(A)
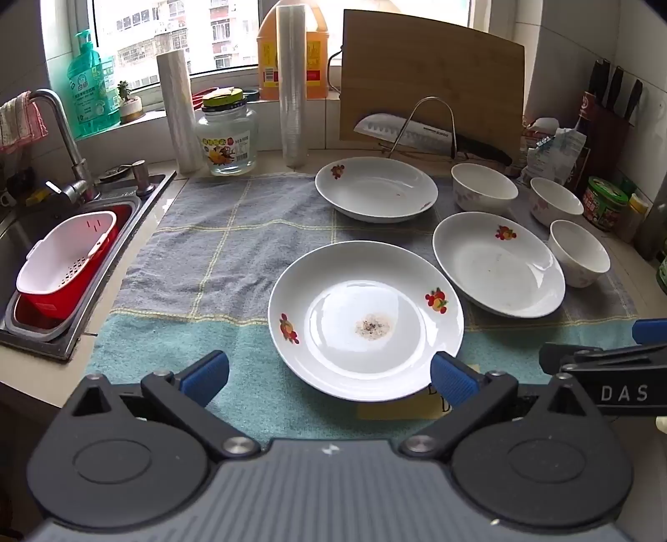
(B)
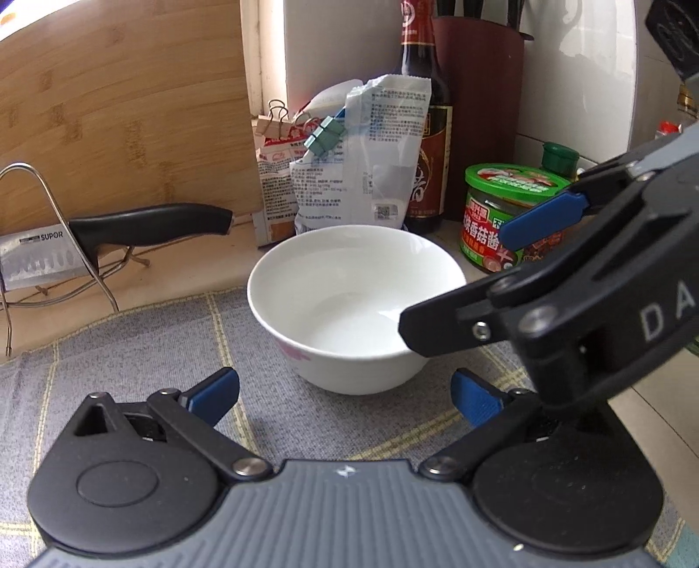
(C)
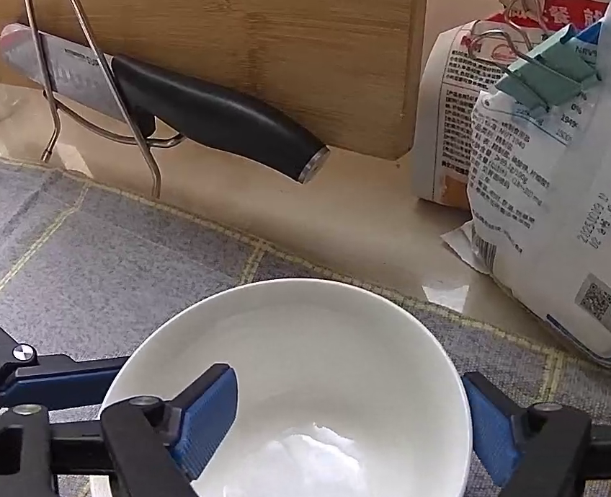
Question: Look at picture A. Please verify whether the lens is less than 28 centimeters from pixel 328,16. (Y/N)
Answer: N

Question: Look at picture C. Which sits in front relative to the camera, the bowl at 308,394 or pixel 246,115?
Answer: Looks like the bowl at 308,394.

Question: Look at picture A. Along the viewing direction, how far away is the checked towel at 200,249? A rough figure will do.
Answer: It's roughly 38 centimeters from the lens.

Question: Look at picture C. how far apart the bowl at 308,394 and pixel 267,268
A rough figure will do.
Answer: Just about 10 centimeters.

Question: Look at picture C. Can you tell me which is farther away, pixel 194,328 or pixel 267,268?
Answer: I think pixel 267,268.

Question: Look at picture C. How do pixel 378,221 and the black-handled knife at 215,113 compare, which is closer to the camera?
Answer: The black-handled knife at 215,113, by the look of it.

